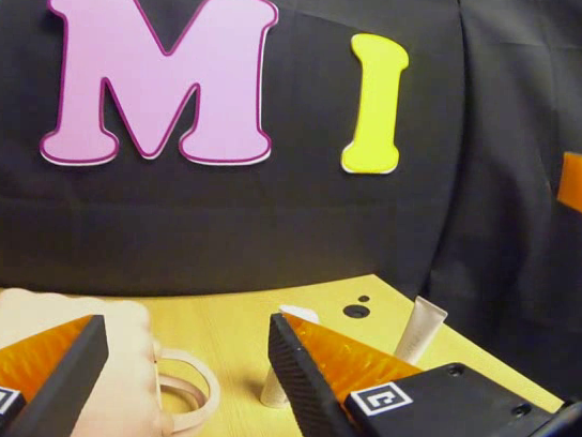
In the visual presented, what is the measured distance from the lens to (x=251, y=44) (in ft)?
1.574

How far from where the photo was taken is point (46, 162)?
1.311 ft

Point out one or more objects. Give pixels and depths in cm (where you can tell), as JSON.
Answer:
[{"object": "small white bottle", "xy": [275, 386]}, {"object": "white tube", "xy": [422, 329], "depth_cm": 42.8}, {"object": "small pale pink suitcase", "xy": [117, 402]}]

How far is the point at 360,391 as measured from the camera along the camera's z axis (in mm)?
87

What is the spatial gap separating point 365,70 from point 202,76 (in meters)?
0.329

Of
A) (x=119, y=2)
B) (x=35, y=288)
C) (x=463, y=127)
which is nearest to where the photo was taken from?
(x=119, y=2)

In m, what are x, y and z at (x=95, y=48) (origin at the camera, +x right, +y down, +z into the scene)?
(-0.265, -0.270, 0.367)

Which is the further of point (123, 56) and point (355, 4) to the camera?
point (355, 4)

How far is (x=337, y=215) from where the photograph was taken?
69.4 centimetres

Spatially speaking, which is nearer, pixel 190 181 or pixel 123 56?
pixel 123 56

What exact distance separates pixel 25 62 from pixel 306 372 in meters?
0.524

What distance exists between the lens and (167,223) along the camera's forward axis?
545 mm

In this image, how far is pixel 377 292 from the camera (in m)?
0.756

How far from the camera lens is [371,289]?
2.515 feet

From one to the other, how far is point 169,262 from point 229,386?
10.86 inches

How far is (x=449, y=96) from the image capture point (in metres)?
0.740

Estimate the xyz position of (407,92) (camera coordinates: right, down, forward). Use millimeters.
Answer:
(269, -288, 673)

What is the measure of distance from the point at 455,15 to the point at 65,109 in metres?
0.946
